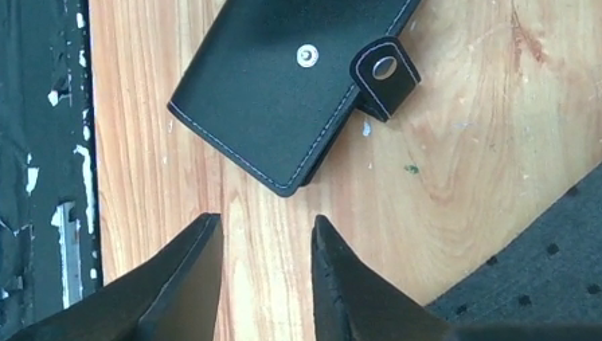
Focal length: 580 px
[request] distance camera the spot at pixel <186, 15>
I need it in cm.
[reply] Around 27cm
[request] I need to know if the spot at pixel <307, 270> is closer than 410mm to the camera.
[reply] Yes
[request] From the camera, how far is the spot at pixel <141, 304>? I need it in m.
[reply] Around 0.09m
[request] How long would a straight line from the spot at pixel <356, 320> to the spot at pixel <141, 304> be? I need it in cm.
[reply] Around 3cm
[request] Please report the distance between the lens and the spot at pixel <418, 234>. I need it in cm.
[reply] Around 24cm
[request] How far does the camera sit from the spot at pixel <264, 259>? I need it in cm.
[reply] Around 26cm
